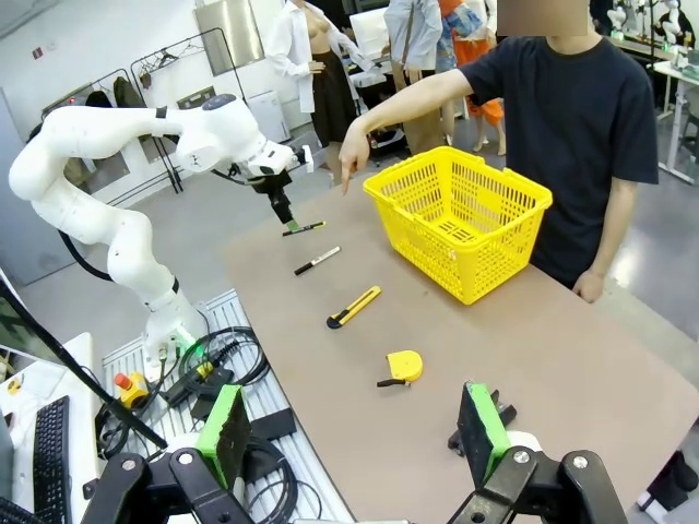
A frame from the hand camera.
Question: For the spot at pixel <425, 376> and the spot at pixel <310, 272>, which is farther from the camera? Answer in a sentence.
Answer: The spot at pixel <310, 272> is the farther one.

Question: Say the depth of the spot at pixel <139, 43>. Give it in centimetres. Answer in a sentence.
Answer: That's 321.5 cm.

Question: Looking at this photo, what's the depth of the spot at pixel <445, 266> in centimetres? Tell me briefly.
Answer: Depth: 77.0 cm.

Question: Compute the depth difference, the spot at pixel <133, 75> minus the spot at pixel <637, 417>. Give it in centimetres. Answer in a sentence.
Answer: It's 288.0 cm deeper.

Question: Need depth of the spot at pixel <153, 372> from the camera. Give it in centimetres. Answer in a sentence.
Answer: The camera is 99.6 cm from the spot at pixel <153, 372>.

